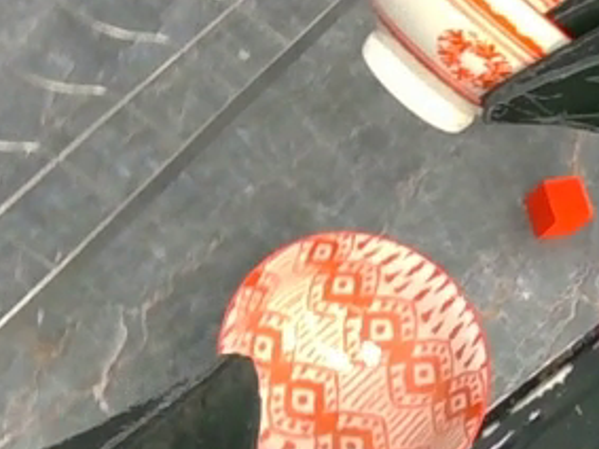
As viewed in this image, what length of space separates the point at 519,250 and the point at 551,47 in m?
0.227

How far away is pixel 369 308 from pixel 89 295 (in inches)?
4.80

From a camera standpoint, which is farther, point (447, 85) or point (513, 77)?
point (447, 85)

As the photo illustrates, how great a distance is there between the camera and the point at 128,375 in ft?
1.381

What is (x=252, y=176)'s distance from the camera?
0.475 meters

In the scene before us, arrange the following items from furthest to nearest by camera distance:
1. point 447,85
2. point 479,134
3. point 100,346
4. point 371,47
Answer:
1. point 479,134
2. point 100,346
3. point 371,47
4. point 447,85

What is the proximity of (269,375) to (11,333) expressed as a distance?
0.106 m

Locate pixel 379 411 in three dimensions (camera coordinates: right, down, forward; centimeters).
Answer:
(3.8, 8.7, 42.6)

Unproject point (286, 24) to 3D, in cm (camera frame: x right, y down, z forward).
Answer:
(-0.4, -10.8, 51.8)

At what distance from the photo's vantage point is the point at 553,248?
501 millimetres

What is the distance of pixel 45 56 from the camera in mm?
475

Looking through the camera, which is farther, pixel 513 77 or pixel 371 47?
pixel 371 47

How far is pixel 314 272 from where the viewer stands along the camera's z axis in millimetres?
421

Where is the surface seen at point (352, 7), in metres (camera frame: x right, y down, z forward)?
(0.032, -0.123, 0.534)

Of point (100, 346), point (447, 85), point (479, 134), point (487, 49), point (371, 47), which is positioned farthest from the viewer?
point (479, 134)

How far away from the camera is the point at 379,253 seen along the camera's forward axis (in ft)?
1.361

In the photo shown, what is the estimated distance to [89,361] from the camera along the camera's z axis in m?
0.421

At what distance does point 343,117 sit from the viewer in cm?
50.2

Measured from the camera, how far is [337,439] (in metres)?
0.418

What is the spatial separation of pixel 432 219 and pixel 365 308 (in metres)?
0.078

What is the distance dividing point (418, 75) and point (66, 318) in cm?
19.7

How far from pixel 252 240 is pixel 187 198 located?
0.119 feet
